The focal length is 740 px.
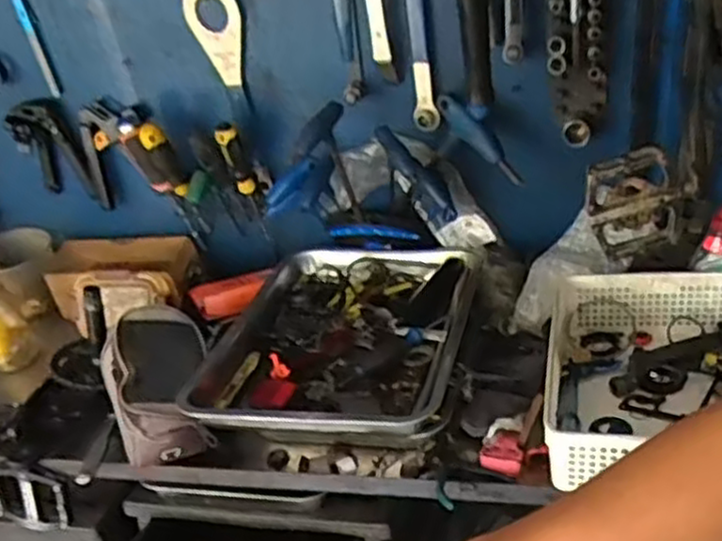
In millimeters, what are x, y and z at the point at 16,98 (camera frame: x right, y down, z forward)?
(-472, -227, 1155)

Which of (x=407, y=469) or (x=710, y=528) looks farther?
(x=407, y=469)

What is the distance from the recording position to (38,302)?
1234mm

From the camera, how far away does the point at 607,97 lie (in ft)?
3.091

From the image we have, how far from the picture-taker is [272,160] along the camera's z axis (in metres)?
1.119

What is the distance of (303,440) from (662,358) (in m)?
0.440

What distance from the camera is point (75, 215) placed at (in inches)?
49.37

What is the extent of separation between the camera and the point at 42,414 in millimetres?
956

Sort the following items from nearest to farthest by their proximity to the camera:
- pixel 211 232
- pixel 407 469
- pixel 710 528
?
pixel 710 528, pixel 407 469, pixel 211 232

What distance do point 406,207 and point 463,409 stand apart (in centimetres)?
33.4

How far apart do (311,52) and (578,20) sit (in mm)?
342

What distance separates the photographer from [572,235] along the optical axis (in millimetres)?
989

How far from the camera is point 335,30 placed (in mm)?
1010

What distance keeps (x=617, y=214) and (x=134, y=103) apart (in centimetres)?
70.4

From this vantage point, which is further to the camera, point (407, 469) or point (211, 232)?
point (211, 232)

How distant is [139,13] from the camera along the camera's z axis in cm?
106.3

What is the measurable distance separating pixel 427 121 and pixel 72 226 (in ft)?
2.005

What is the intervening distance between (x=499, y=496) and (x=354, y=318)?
337 mm

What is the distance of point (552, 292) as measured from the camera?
0.936 m

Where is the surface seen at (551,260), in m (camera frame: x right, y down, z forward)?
(0.248, -0.009, 0.951)

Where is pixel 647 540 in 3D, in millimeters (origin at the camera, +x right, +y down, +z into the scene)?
(148, 139, 352)

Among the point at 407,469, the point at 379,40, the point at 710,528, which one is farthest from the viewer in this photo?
the point at 379,40
